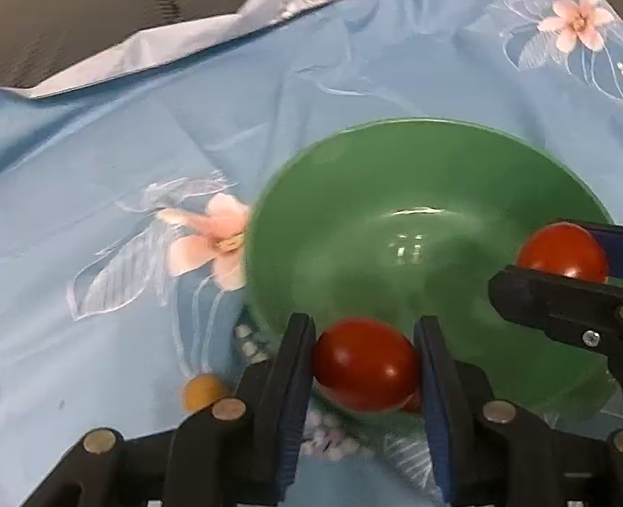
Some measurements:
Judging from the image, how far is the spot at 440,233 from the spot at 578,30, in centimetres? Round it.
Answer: About 43 cm
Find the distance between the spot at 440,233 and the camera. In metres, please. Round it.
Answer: About 0.30 m
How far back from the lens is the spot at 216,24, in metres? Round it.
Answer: About 0.46 m
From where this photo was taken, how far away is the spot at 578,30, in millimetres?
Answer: About 458 mm
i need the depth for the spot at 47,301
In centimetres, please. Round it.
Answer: About 26 cm
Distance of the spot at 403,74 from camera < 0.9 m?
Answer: Yep
